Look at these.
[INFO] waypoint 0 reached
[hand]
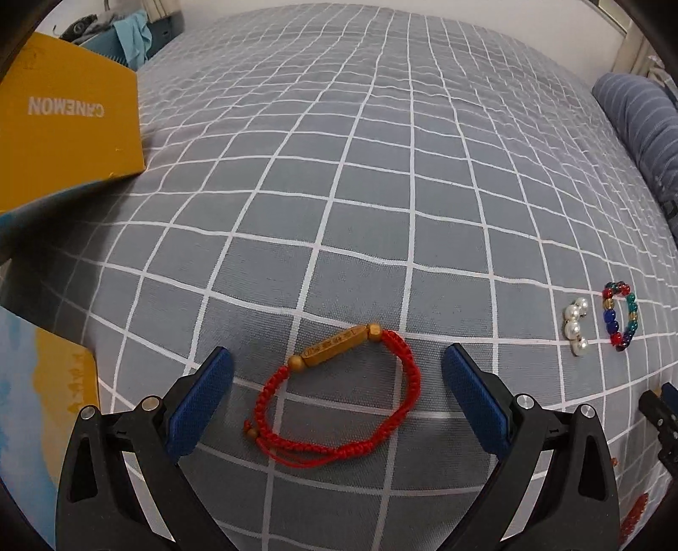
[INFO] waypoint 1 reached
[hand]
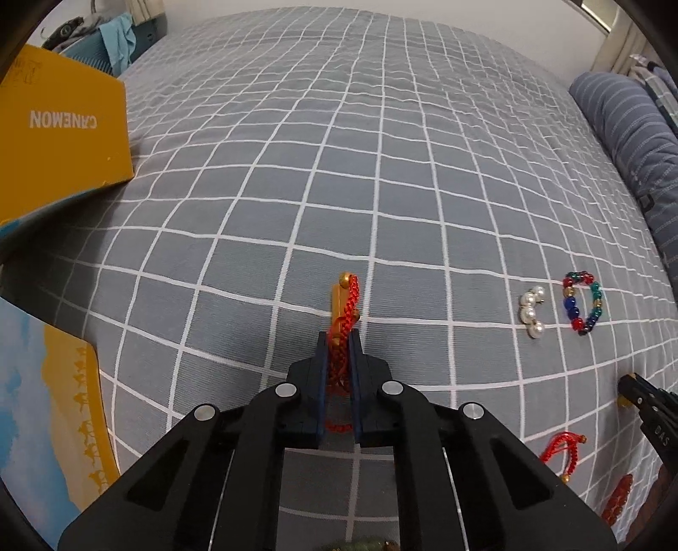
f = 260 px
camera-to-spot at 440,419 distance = 69 mm
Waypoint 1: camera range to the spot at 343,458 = 104 mm
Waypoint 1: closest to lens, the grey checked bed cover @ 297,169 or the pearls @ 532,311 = the pearls
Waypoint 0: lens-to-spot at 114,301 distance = 119 mm
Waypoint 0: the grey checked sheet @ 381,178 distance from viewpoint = 164 mm
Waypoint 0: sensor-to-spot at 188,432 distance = 62 mm
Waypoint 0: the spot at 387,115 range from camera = 211 mm
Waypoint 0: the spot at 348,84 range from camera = 253 mm
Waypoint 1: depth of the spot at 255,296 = 141 mm
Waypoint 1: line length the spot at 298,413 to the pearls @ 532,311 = 159 mm
